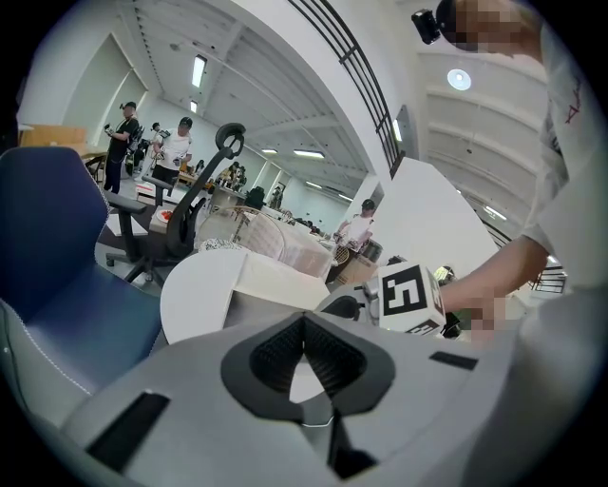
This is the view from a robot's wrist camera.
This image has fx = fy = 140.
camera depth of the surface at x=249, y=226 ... 4.6 ft
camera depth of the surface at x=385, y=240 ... 10.5 ft
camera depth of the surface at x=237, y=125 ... 1.8 ft
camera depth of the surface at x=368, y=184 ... 9.6 ft
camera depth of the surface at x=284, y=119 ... 9.0 ft
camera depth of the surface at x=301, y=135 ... 10.5 ft
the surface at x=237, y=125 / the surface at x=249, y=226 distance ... 3.2 ft
